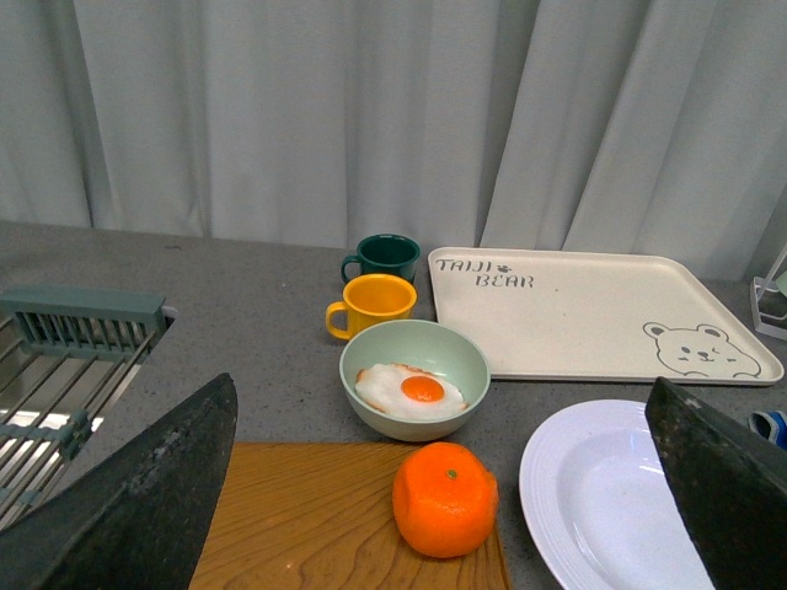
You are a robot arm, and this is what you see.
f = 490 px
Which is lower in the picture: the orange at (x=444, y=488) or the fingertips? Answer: the orange at (x=444, y=488)
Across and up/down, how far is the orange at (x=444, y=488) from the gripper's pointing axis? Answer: right by 2.4 centimeters, down by 19.9 centimeters
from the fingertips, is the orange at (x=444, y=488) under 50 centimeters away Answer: yes
